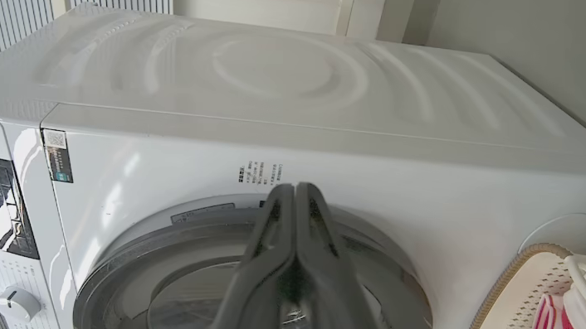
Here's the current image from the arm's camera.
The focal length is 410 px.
In the depth comparison of the point at (515, 60) and the point at (543, 255), the closer one is the point at (543, 255).
The photo places the point at (236, 105) at a depth of 20.4 inches.
The point at (423, 93) lies at roughly 24.8 inches from the camera.
